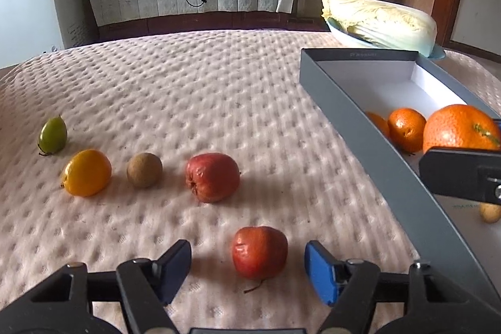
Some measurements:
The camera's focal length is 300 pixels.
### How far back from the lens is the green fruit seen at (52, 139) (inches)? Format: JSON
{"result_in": 8.9}

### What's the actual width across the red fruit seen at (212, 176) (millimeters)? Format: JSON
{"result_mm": 35}

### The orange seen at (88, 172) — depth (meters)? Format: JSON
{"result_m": 0.189}

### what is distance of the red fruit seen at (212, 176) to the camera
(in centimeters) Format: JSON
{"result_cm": 18.2}

